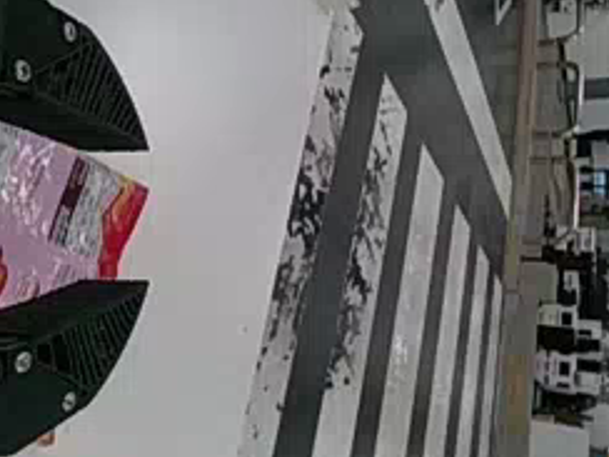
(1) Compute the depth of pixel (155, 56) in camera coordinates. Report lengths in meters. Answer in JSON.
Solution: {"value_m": 0.439}
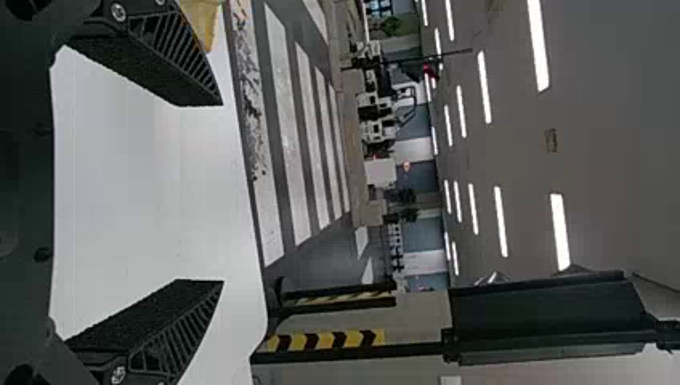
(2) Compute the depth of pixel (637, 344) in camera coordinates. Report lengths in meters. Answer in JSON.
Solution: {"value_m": 1.345}
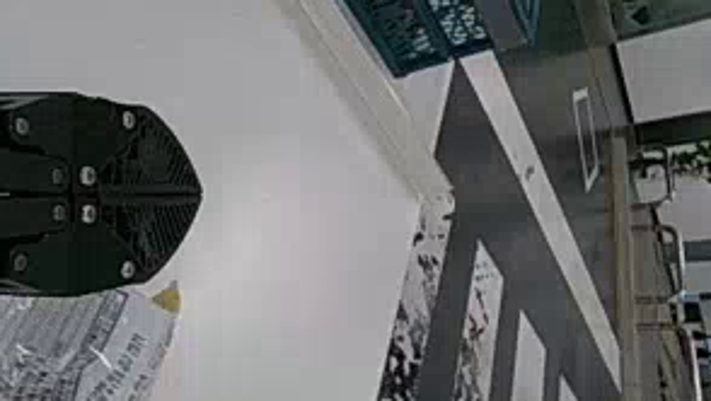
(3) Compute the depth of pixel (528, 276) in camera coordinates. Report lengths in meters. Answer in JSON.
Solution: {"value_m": 3.475}
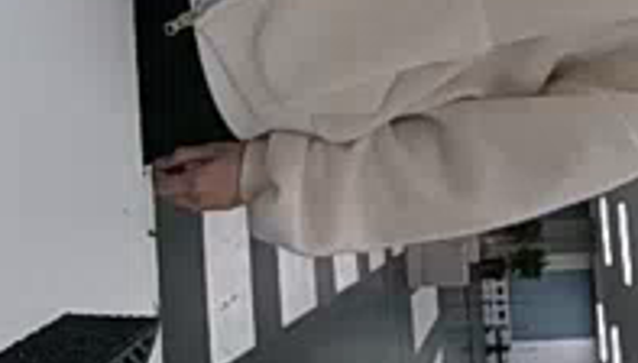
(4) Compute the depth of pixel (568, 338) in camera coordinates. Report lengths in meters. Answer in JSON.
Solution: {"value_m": 13.140}
